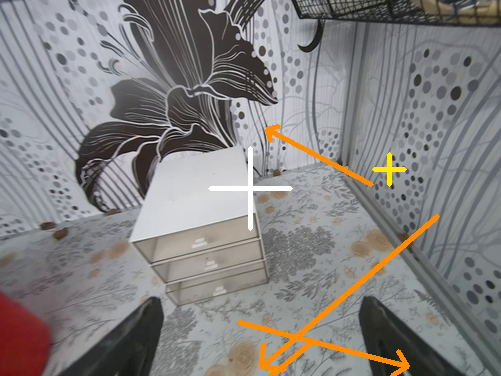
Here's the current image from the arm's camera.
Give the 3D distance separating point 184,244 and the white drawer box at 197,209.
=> 46 mm
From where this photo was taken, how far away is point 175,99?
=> 458 mm
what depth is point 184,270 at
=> 312 mm
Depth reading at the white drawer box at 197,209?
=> 281 mm
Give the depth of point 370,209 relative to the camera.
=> 433 mm
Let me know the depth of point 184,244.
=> 278 mm
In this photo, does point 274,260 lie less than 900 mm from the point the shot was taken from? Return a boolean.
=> true
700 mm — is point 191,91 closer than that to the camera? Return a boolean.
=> true
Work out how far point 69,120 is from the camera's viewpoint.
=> 456 mm
